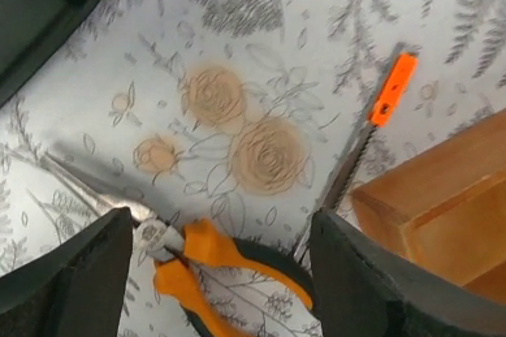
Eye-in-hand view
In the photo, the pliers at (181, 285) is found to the left of the gripper.
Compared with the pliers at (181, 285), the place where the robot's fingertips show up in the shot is higher.
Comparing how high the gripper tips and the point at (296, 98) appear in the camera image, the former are lower.
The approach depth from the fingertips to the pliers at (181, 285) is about 2 cm.
